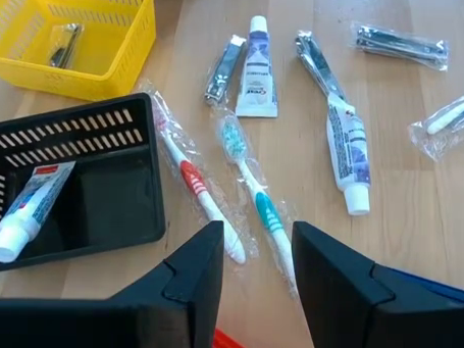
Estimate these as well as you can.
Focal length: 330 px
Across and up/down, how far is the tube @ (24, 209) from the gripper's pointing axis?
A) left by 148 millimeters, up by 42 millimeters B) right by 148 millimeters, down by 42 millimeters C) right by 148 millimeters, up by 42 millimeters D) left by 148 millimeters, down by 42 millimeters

D

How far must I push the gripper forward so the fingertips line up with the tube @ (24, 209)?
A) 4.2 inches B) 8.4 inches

A

